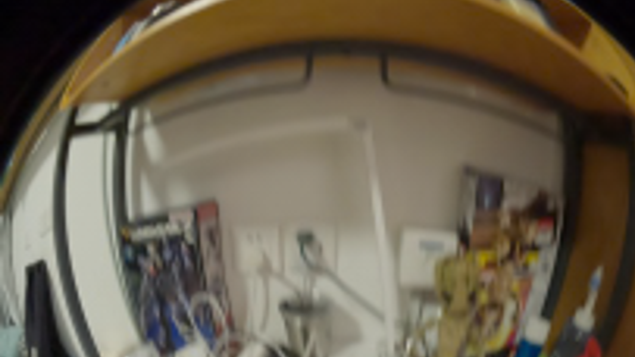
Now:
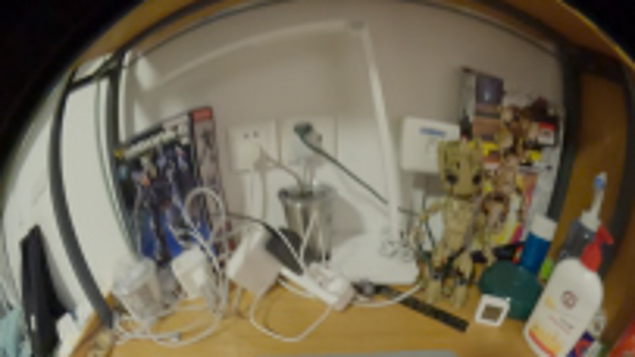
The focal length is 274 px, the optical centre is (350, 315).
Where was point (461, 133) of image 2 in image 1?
[459, 243]
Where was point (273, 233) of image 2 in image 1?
[274, 353]
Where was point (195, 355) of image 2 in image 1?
out of view
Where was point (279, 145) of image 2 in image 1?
[282, 254]
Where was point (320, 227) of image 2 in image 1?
[319, 342]
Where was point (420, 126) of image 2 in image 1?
[419, 239]
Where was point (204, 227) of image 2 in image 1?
[208, 332]
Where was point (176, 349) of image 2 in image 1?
out of view
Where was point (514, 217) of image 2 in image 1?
[508, 323]
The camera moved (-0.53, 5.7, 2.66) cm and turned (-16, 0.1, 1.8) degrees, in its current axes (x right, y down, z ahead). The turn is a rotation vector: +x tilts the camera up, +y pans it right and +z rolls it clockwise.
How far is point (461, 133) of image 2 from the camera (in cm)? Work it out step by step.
Match in image 1: (459, 243)
Lens distortion: too large to triangulate
Depth ~ 32.9 cm
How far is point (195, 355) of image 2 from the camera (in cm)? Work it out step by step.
Match in image 1: out of view, so can't triangulate
Depth ~ 33.1 cm
